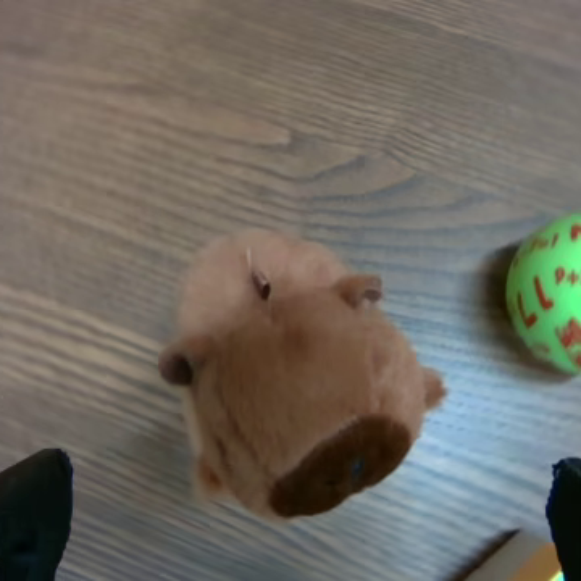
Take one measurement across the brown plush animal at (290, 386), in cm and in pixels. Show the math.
Physical size: about 8.0 cm
Endpoints: (207, 249), (355, 492)
Size in pixels = sqrt((355 - 207)^2 + (492 - 249)^2) = 285 px
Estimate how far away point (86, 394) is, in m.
0.231
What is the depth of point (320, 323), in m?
0.138
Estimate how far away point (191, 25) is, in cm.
28.5
